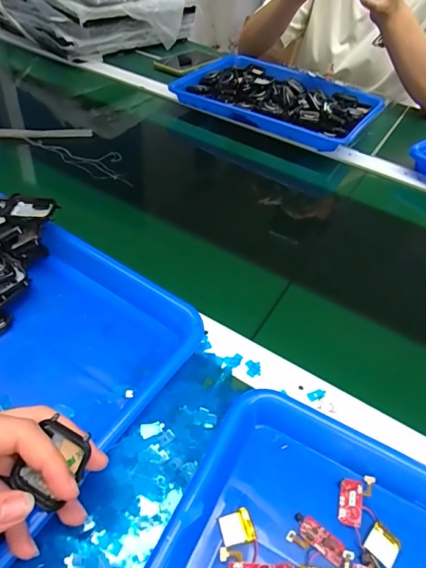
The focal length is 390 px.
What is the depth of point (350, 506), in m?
0.27
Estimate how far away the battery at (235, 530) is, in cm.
25.9
